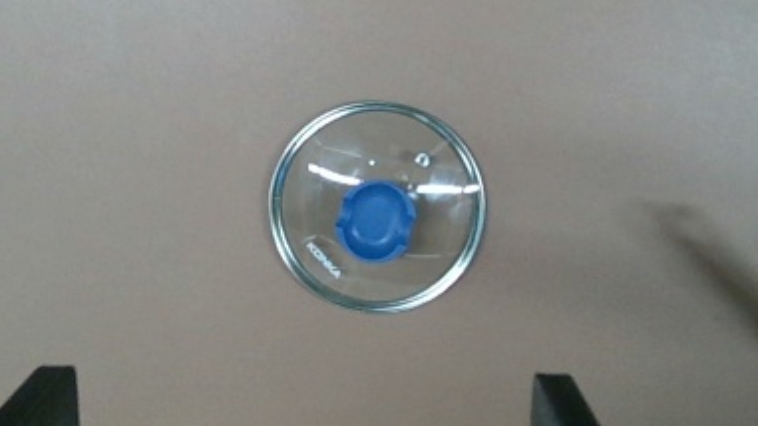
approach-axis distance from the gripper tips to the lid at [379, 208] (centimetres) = 40
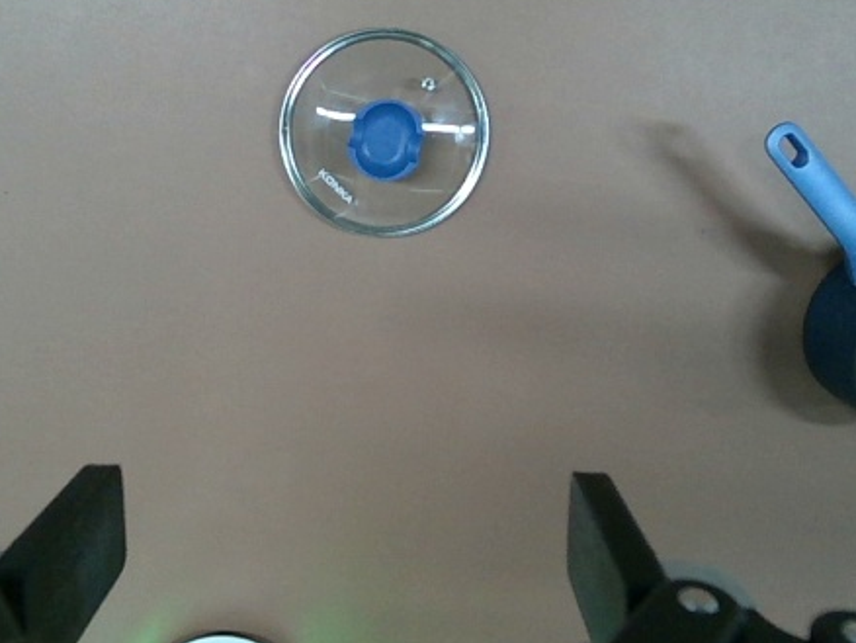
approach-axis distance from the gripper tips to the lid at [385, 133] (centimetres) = 42
